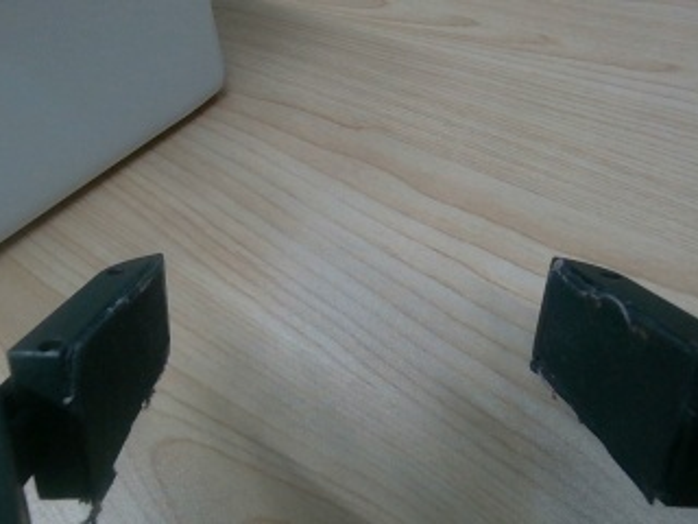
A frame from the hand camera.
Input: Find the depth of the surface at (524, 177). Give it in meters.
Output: Maybe 0.167 meters.
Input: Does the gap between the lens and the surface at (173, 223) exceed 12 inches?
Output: No.
